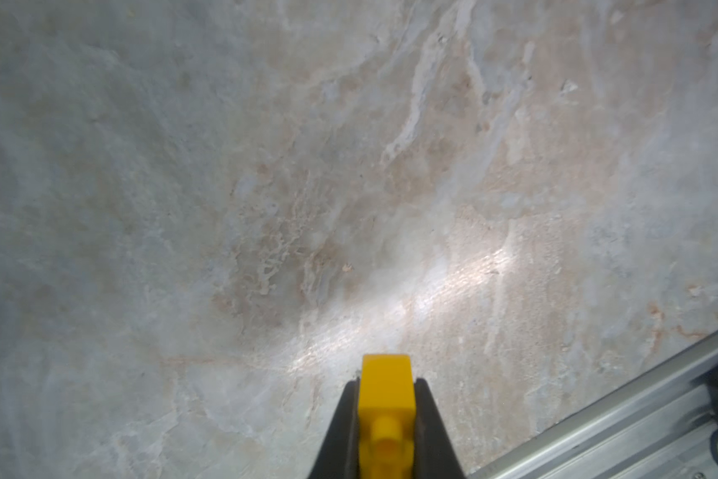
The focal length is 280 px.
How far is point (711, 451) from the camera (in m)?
0.19
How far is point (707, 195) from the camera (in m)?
0.18
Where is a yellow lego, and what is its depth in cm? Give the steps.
Pixel: (386, 407)
Edge pixels: (358, 416), (415, 416)
Apparent size = 415 − 358 = 57 px
Physical size ≈ 1.5 cm
Distance = focal length × physical size ÷ apparent size = 280 × 1.5 ÷ 57 = 7.4 cm
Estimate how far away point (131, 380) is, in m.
0.15
